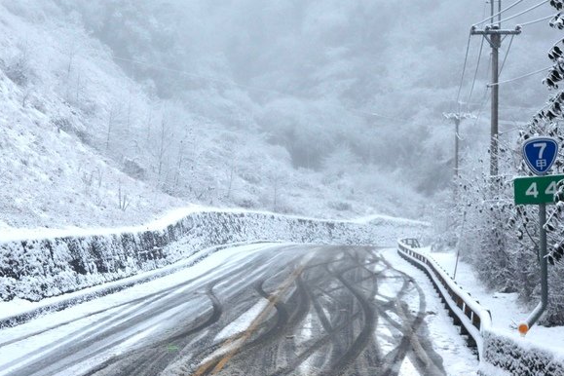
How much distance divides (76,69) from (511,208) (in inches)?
2781

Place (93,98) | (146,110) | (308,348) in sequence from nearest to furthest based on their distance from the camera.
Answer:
(308,348)
(93,98)
(146,110)

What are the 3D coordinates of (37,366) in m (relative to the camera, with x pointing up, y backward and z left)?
(-2.38, -7.23, 3.26)

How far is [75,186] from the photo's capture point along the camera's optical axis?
1034 inches

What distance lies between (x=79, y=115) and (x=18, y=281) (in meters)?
44.6

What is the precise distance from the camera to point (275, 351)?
341 inches

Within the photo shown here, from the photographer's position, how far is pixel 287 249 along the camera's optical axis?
30380 millimetres

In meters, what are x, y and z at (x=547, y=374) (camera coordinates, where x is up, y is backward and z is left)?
(-1.98, -6.31, -2.78)

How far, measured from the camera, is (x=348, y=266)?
22798 mm

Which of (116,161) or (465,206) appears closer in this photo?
(465,206)

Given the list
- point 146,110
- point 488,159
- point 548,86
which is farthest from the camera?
point 146,110

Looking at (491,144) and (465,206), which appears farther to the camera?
(465,206)

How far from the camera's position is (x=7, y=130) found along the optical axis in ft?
92.9

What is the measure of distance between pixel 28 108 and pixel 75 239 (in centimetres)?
2621

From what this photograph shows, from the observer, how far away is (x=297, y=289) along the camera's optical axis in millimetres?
15844

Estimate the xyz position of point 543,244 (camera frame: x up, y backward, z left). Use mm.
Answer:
(-734, -7736, -3280)

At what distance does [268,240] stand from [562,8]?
34.6m

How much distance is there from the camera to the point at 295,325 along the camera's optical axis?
35.4 feet

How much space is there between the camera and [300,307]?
42.6ft

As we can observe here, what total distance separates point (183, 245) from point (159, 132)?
48273mm

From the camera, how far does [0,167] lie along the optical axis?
2185cm

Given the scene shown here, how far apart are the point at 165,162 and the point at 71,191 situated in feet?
109

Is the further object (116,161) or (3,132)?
(116,161)
